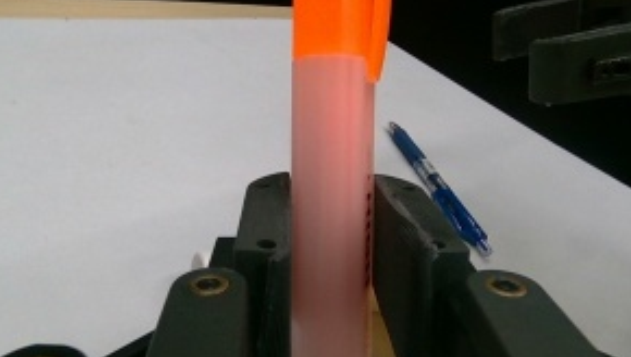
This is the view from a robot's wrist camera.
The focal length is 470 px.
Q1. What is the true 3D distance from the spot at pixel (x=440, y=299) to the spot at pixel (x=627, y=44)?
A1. Around 153 millimetres

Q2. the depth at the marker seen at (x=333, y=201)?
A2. Around 80 millimetres

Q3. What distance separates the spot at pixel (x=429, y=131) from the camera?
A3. Around 439 millimetres

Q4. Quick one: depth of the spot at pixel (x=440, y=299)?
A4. Around 72 millimetres

